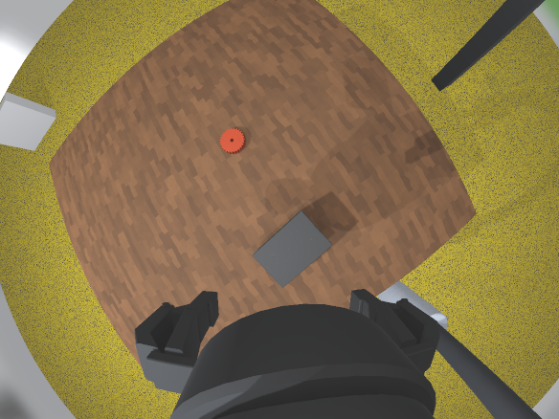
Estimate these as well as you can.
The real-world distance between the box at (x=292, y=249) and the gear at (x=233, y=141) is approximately 0.246 meters.
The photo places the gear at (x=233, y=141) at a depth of 0.453 meters.
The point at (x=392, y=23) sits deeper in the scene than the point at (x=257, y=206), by 0.715 meters.
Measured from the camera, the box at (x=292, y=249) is 0.370 meters away.
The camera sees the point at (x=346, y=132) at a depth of 0.434 meters.
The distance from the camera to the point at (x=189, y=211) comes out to 0.463 meters.
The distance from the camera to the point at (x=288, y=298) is 0.448 meters.
